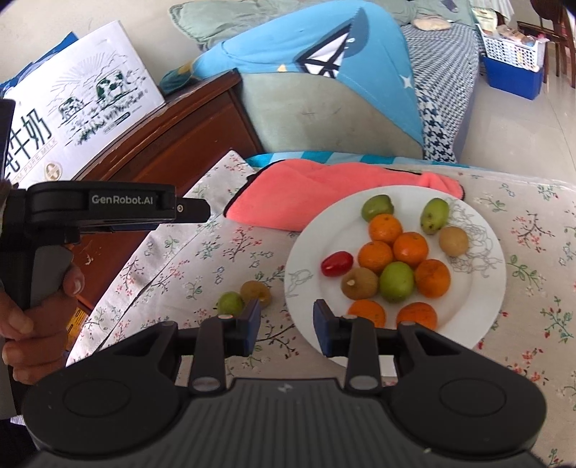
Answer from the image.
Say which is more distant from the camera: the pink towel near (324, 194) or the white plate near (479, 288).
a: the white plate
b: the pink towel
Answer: b
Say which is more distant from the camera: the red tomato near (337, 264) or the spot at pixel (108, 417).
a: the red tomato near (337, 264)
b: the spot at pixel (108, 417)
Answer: a
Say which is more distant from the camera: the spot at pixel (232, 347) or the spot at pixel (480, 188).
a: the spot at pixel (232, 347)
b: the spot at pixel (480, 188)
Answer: b
